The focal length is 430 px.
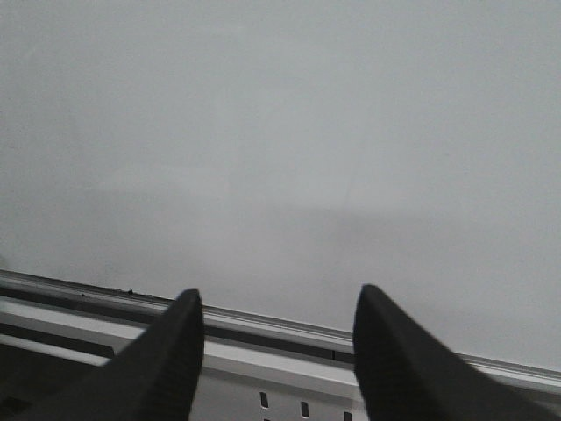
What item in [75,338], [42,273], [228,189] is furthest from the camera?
[75,338]

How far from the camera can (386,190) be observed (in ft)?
0.829

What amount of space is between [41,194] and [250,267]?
17.7 cm

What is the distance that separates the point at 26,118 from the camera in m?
0.306

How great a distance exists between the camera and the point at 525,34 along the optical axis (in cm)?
19.2

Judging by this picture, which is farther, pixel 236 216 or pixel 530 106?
pixel 236 216

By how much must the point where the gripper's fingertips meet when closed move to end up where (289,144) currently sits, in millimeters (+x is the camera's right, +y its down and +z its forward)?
(3, -66, 138)

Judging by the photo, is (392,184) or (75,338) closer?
(392,184)

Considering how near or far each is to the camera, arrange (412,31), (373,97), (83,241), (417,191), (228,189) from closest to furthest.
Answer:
(412,31) → (373,97) → (417,191) → (228,189) → (83,241)

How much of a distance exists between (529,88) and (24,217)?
375 millimetres

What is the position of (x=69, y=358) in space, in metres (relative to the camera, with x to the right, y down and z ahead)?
(-0.229, 0.168, 0.463)

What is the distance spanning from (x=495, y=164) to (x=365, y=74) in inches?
3.25

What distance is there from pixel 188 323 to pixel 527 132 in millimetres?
194

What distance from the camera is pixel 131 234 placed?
0.335 m

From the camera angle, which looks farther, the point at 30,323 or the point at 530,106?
the point at 30,323

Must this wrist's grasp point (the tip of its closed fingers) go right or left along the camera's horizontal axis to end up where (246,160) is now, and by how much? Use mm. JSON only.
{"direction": "left", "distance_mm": 24}

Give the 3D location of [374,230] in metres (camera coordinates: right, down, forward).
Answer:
(0.057, 0.018, 0.269)

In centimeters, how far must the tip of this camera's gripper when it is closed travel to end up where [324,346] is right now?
22.9

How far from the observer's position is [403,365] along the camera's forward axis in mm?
80

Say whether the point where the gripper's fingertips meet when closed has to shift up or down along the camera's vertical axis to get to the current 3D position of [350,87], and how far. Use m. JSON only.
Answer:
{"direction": "up", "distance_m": 0.092}

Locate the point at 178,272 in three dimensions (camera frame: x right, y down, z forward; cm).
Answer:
(-8.4, 5.6, 34.1)

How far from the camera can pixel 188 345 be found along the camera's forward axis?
0.314ft

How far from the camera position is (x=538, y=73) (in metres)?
0.199

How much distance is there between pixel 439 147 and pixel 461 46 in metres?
0.052

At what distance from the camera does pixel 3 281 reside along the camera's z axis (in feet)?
1.367

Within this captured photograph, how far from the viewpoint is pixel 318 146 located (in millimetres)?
251

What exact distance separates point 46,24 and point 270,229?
7.41 inches
